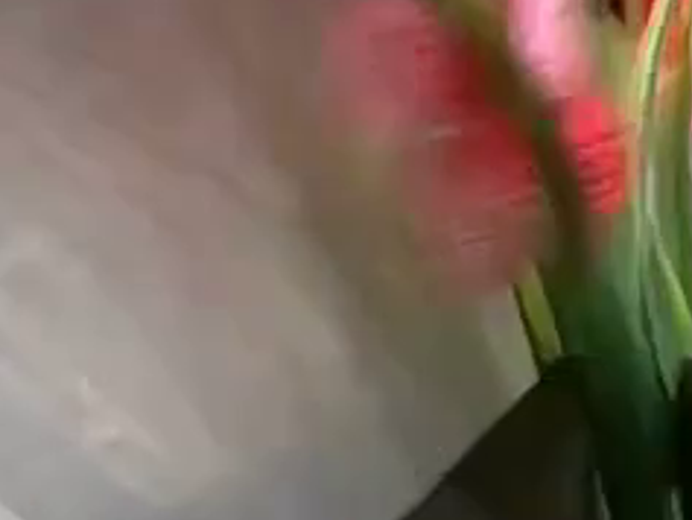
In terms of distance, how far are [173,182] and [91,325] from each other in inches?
0.69

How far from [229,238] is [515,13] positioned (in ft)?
0.130

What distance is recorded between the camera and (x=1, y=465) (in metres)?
0.091

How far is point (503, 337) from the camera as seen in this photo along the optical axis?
121 millimetres

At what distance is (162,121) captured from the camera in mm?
107

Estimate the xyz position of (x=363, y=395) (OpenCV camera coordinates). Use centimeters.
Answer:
(0.2, 1.5, 10.9)

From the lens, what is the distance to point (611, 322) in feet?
0.297

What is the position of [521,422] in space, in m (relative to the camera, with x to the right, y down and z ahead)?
(0.016, 0.014, 0.083)

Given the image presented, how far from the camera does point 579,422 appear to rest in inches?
3.32

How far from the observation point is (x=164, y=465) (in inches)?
3.81

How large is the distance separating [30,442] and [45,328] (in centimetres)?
1.1

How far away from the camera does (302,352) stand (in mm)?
106

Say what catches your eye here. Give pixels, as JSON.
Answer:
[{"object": "pink sprig", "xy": [579, 48]}]

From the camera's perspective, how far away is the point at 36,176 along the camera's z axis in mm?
98
